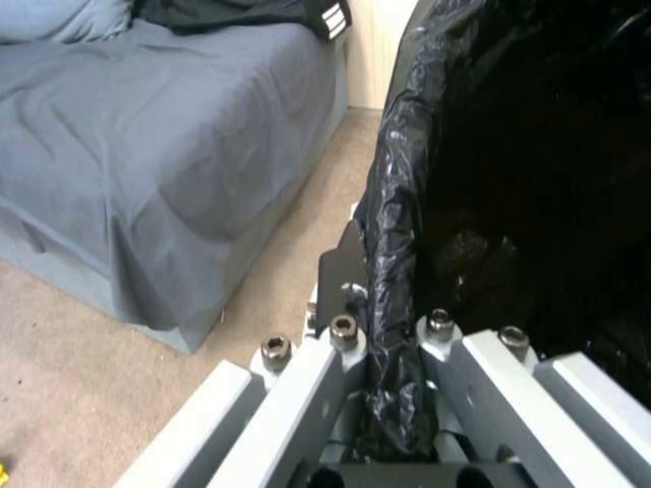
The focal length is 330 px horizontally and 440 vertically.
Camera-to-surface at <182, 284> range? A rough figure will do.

around 47 centimeters

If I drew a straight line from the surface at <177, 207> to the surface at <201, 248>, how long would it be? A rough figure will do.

around 5 centimeters

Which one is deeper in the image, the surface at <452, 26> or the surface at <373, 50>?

the surface at <373, 50>

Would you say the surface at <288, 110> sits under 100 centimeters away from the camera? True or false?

true

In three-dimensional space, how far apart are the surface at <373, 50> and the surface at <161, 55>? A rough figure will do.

around 55 centimeters

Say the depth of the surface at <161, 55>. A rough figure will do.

around 70 centimeters

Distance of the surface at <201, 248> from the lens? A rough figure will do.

around 48 centimeters

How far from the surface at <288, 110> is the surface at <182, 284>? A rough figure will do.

around 33 centimeters

